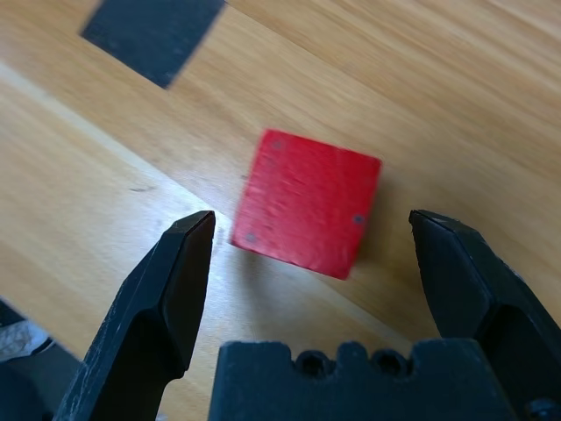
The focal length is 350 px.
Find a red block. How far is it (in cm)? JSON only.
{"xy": [307, 202], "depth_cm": 10.9}
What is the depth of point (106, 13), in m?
0.16
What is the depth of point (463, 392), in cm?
5.5
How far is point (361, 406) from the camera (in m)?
0.05
